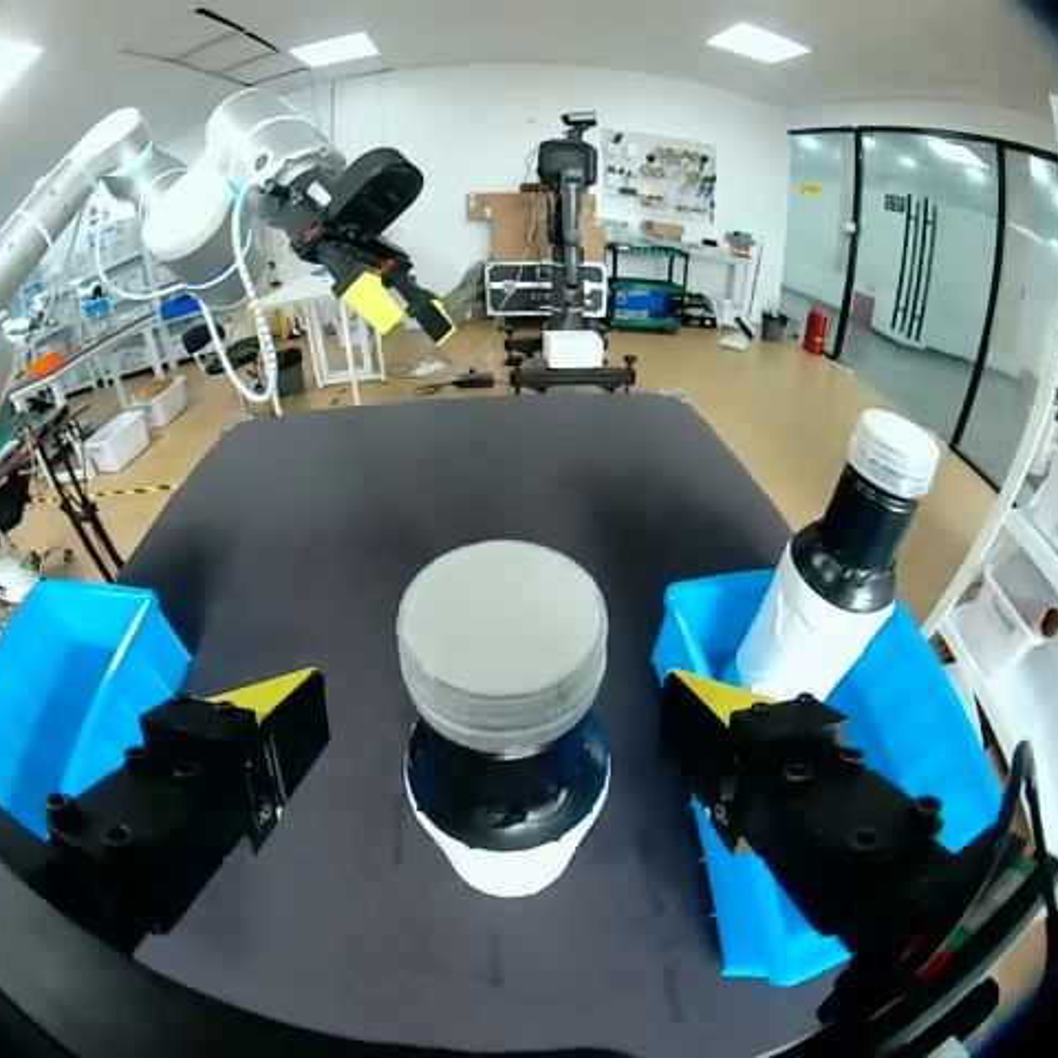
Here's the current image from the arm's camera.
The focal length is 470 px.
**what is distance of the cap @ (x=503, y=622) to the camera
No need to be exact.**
8 centimetres.

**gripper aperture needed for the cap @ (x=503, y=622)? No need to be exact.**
4 centimetres.

